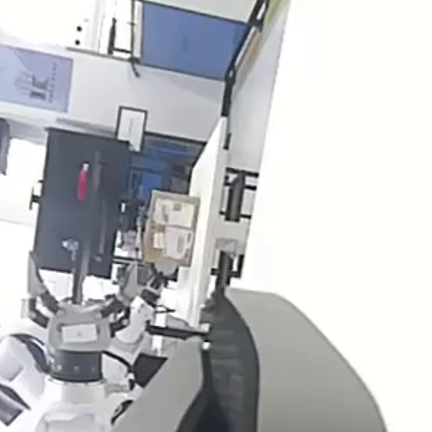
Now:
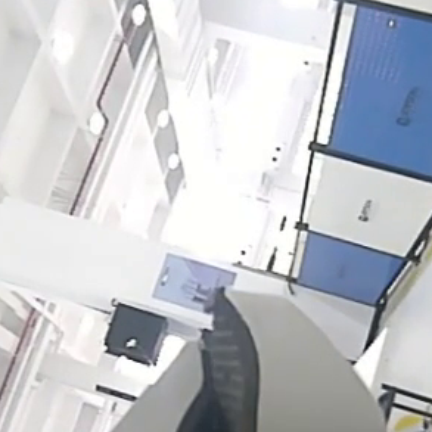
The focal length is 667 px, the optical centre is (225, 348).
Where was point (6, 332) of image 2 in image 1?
out of view
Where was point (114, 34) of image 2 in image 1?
out of view
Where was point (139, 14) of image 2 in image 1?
out of view
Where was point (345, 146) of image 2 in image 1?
out of view
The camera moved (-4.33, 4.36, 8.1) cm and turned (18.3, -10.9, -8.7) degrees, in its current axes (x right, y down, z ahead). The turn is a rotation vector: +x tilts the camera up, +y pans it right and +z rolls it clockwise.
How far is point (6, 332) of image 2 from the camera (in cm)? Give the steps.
Match in image 1: out of view, so can't triangulate
Depth: about 887.1 cm
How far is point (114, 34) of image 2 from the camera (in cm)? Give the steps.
Match in image 1: out of view, so can't triangulate
Depth: about 879.5 cm
